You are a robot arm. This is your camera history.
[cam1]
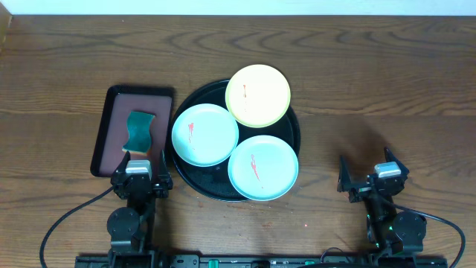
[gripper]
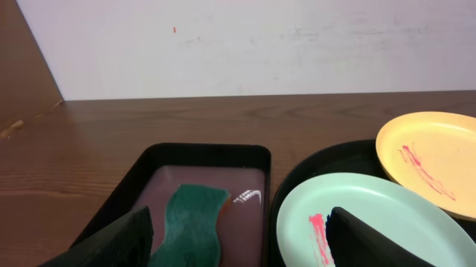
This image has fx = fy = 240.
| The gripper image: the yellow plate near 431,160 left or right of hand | Right |
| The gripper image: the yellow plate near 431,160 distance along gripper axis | 210 mm |
